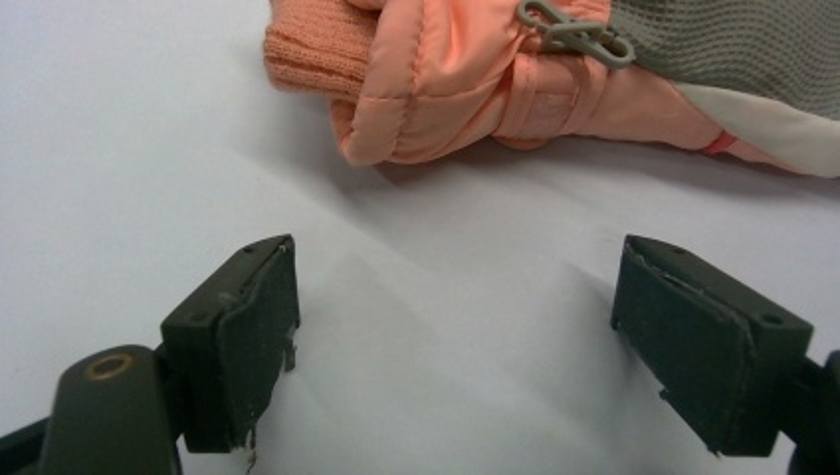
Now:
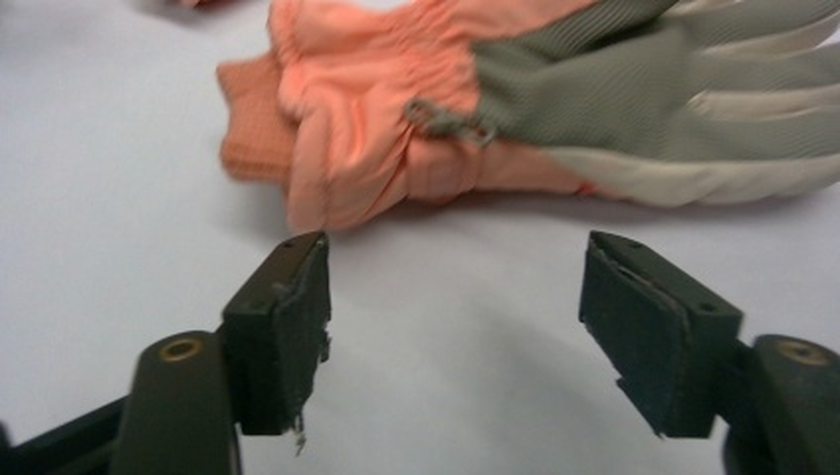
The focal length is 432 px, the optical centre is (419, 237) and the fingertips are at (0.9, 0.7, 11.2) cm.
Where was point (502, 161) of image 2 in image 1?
[627, 95]
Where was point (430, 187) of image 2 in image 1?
[528, 121]
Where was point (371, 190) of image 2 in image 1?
[458, 116]
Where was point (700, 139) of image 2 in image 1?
out of view
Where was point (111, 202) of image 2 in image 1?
[110, 111]
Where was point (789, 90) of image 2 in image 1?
out of view
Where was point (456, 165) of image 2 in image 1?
[572, 93]
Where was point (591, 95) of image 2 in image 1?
[760, 20]
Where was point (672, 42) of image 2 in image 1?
out of view
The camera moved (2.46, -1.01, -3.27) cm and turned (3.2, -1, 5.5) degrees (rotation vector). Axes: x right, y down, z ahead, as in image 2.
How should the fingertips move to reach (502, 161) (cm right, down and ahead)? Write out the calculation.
Match in image 1: (627, 95)
Lens distortion: small
Corrected for the turn = (627, 95) rotated by (-3.2, 1, -5.5) degrees = (619, 101)
Shift in x = 619 - 502 = 117 px
Pixels from centre = 619 - 419 = 200 px
Depth = (focal length * move right - pixels from centre * move ahead) / shift = (432 * 2.46 - 200 * (-3.27)) / 117 = (1062.72 - (-654)) / 117 = 1716.72 / 117 = 14.7 cm
Right of the camera = (x - centre x) * depth / focal length = (502 - 419) * 14.7 / 432 = 2.8 cm
Down from the camera = (y - centre y) * depth / focal length = (161 - 237) * 14.7 / 432 = -2.6 cm
From the fingertips = (right, down, depth) - fingertips = (2.8, -2.6, 14.7) - (0.9, 0.7, 11.2) = (1.9, -3.3, 3.5) cm
Is that point where the fingertips would close? no
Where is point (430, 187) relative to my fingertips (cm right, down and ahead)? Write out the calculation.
Match in image 1: (528, 121)
Lens distortion: small
Corrected for the turn = (528, 121) rotated by (-3.2, 1, -5.5) degrees = (524, 136)
Shift in x = 524 - 430 = 94 px
Pixels from centre = 524 - 419 = 105 px
Depth = (focal length * move right - pixels from centre * move ahead) / shift = (432 * 2.46 - 105 * (-3.27)) / 94 = (1062.72 - (-343.35)) / 94 = 1406.07 / 94 = 15.0 cm
Right of the camera = (x - centre x) * depth / focal length = (430 - 419) * 15.0 / 432 = 0.4 cm
Down from the camera = (y - centre y) * depth / focal length = (187 - 237) * 15.0 / 432 = -1.7 cm
From the fingertips = (right, down, depth) - fingertips = (0.4, -1.7, 15.0) - (0.9, 0.7, 11.2) = (-0.5, -2.4, 3.8) cm
Is that point where the fingertips would close? no
